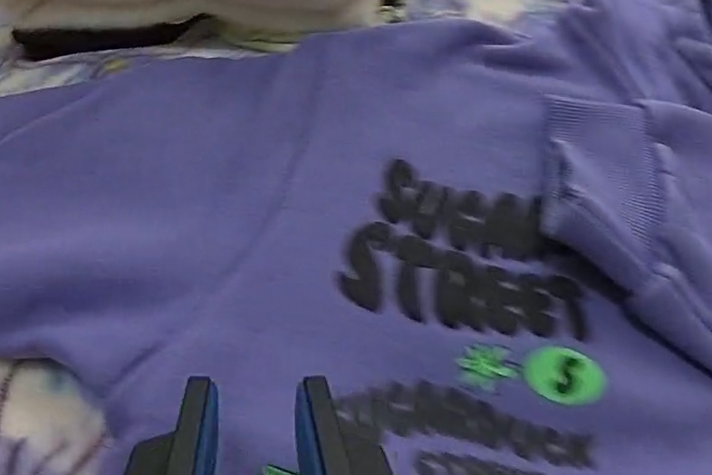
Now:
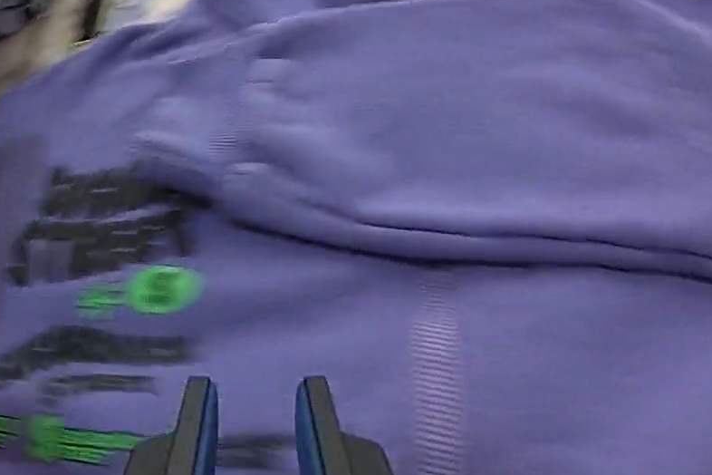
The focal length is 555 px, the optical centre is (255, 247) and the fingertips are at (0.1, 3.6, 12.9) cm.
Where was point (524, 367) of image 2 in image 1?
out of view
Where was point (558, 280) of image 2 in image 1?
out of view
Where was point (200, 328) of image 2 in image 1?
[597, 430]
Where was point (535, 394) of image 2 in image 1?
out of view
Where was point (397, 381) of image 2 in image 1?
out of view
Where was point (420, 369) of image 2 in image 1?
out of view
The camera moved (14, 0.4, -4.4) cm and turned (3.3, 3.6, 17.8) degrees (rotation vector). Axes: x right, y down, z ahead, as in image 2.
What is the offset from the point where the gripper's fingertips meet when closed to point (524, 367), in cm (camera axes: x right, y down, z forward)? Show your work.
Same point in image 1: out of view, so can't triangulate
Estimated depth ≈ 15.3 cm
Right of the camera ≈ 8.3 cm
Down from the camera ≈ 3.7 cm
Offset = (right, down, depth) − fingertips = (8.3, 3.7, 15.3) − (0.1, 3.6, 12.9) = (8.2, 0.1, 2.4) cm
Would closing now pinch that exact spot? no
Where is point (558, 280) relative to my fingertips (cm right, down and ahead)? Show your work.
Same point in image 1: out of view, so can't triangulate
Estimated depth ≈ 16.5 cm
Right of the camera ≈ 10.1 cm
Down from the camera ≈ 1.1 cm
Offset = (right, down, depth) − fingertips = (10.1, 1.1, 16.5) − (0.1, 3.6, 12.9) = (10.0, -2.5, 3.6) cm
Would closing now pinch that exact spot? no
